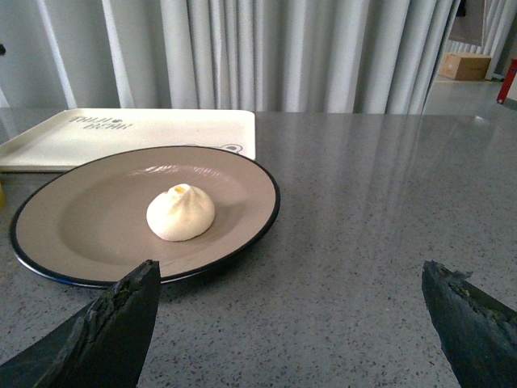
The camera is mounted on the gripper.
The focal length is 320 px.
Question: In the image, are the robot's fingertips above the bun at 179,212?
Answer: No.

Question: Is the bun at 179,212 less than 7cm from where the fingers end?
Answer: No.

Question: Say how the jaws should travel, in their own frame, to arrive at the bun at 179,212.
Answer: 7.3cm to the left, 7.2cm down and 14.5cm forward.

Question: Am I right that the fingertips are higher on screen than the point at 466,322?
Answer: Yes.

